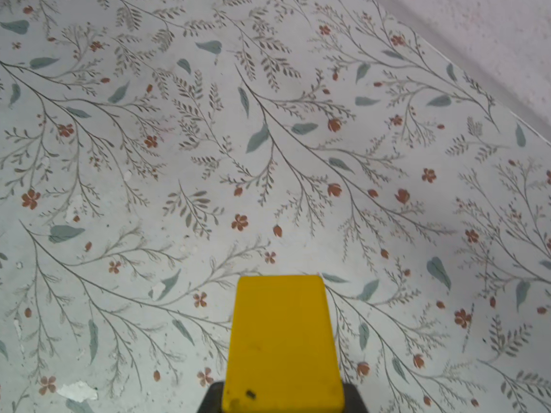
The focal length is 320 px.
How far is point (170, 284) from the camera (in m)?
0.307
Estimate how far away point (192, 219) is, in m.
0.327
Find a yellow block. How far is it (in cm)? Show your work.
Position in the image: (282, 397)
Edge pixels: (226, 377), (340, 377)
Apparent span = 340 - 226 = 114 px
Real span ≈ 2.8 cm
Depth = focal length × real span / apparent span = 320 × 2.8 / 114 = 7.9 cm
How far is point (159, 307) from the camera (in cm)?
30.1
